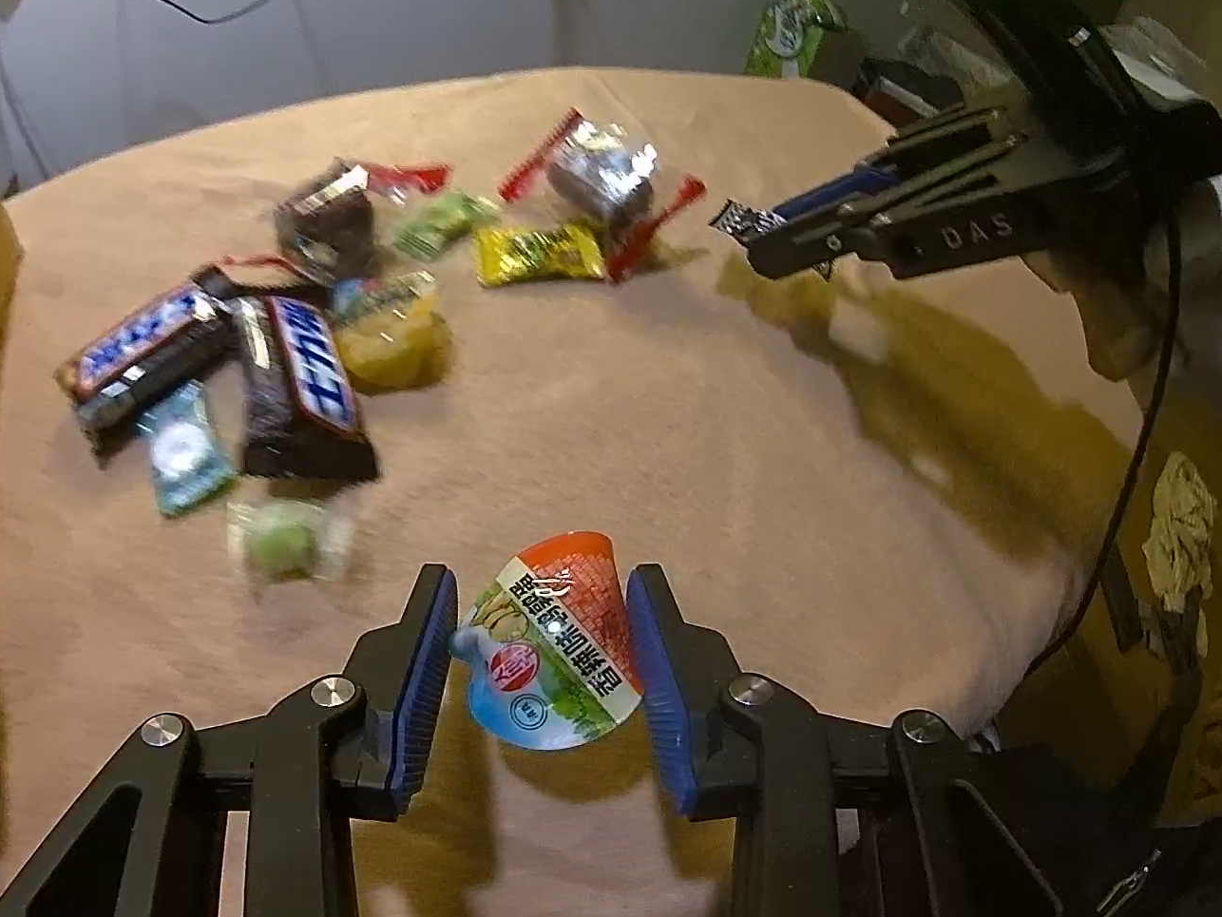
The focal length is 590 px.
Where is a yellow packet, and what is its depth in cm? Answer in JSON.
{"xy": [513, 255], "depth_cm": 21.8}
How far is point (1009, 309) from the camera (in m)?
0.263
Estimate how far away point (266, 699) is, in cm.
12.0
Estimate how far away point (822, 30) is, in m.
0.674
